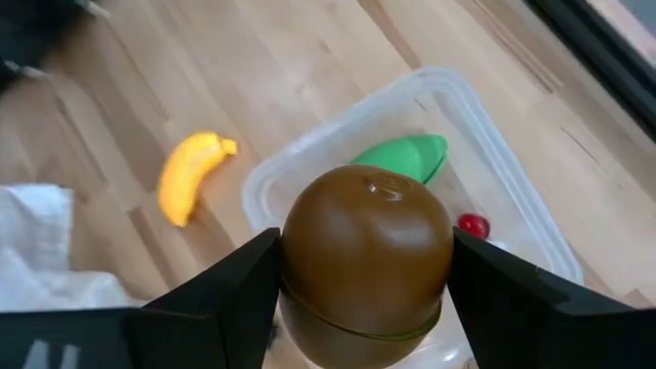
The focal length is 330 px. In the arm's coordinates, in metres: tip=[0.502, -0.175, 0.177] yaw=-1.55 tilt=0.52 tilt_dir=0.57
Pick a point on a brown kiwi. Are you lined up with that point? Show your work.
Brown kiwi: at (366, 265)
Going straight down, the gripper lands at: (366, 241)
Gap right in the picture ~ 0.005 m
Gap up in the picture ~ -0.004 m
Picture right, in the arm's axes = (cos(yaw), sin(yaw)) = (cos(-1.55), sin(-1.55)) = (0.021, -1.000)
Picture up, in the arm's axes = (-sin(yaw), cos(yaw)) = (1.000, 0.021)
Move = gap right * picture right + gap up * picture up = 0.005 * (0.021, -1.000) + (-0.004) * (1.000, 0.021) = (-0.004, -0.005) m
Target = tip + move = (0.502, -0.175) + (-0.004, -0.005) = (0.498, -0.180) m
Length of the move = sqrt((-0.004)**2 + (-0.005)**2) = 0.006 m
Lined up (within 0.02 m)? 0.006 < 0.02, so yes
